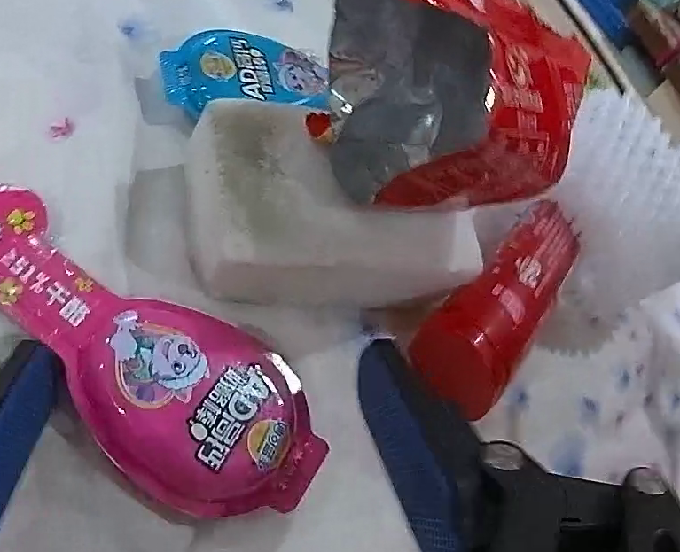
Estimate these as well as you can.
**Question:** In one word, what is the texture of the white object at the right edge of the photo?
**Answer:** Spiky

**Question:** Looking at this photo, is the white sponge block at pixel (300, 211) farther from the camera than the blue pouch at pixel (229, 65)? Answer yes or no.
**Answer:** no

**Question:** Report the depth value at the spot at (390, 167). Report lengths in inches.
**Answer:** 4.6

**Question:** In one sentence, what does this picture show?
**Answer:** A gripper with dark blue jaws is positioned around a pink cartoon-printed pouch on a pale surface, with other colourful packages, a whitish block and a white spiky object nearby.

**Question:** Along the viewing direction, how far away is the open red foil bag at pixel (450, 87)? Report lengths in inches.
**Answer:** 3.9

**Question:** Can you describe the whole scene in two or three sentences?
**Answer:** Several brightly coloured items lie on a whitish surface with small bluish marks: a pink spoon-shaped pouch, a similar blue pouch, a whitish block, a red and silver bag, a red tube-like container and a white spiky object. The dark blue and black jaws of a gripper reach in from the bottom, on either side of the pink pouch.

